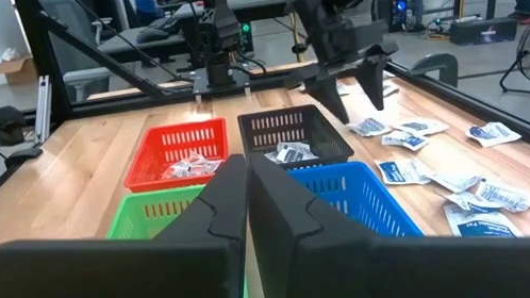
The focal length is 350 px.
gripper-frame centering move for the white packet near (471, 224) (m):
right: 0.22, down: 0.15
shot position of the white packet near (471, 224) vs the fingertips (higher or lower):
lower
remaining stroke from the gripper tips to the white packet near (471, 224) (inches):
6
